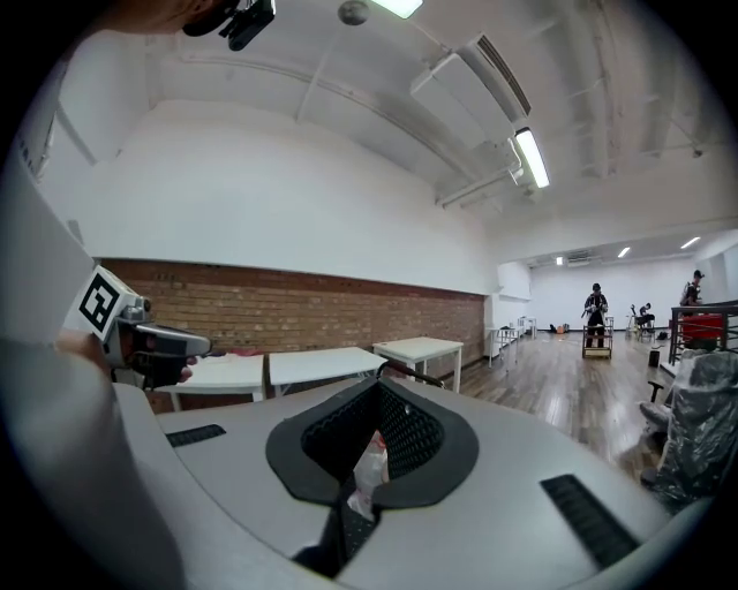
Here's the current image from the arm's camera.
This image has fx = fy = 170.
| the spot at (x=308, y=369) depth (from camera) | 3.3 feet |
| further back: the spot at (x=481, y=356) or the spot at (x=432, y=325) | the spot at (x=481, y=356) |
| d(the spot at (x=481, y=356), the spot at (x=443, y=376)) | 4.8 feet |
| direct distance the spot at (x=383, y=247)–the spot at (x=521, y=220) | 10.5 feet |
